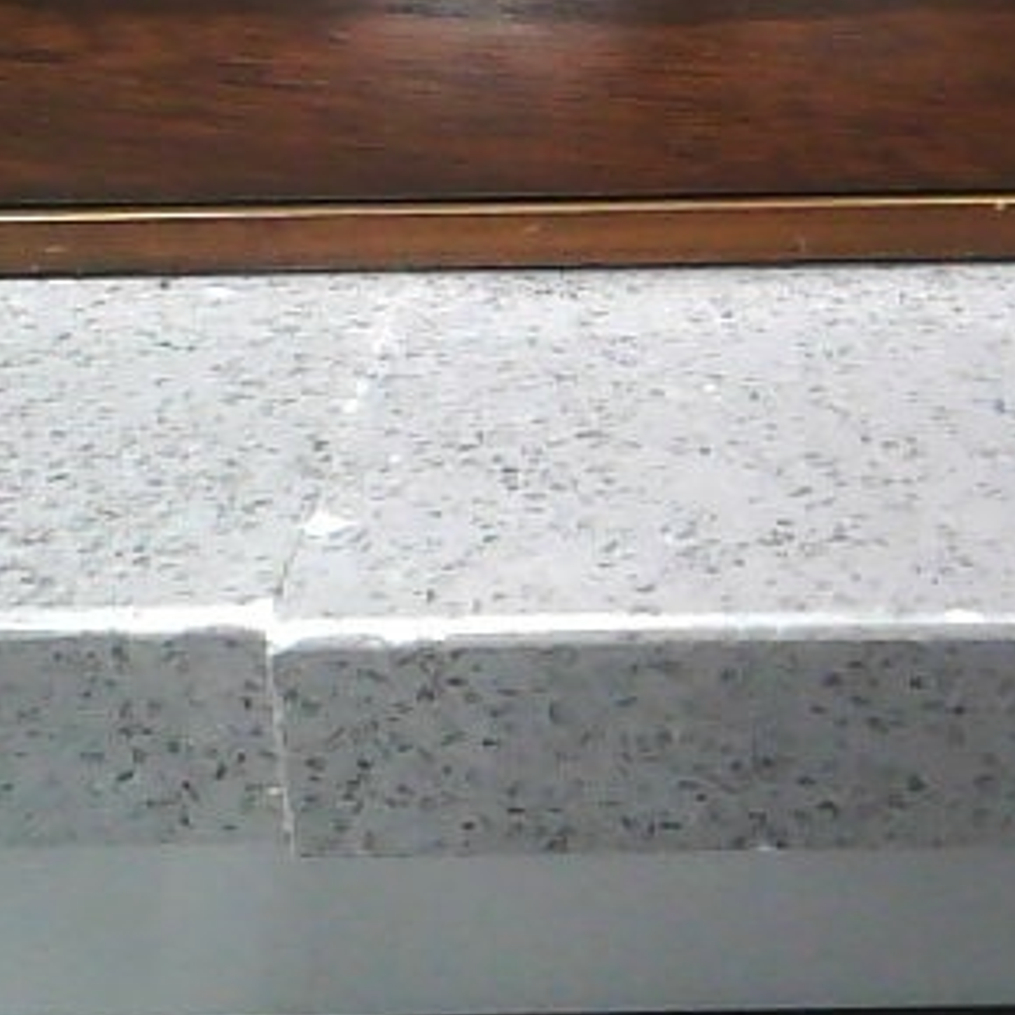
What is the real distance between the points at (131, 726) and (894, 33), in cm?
18.3
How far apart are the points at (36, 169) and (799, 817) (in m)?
0.198
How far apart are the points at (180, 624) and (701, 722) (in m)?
0.074
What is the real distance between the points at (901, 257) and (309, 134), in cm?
11.9
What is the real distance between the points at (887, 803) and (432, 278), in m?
0.149
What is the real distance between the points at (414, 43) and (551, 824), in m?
0.153
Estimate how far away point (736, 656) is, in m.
0.239
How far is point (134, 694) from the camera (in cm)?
24.4
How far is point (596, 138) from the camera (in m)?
0.339
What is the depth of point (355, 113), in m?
0.334
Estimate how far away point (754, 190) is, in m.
0.344
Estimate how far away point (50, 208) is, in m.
0.343
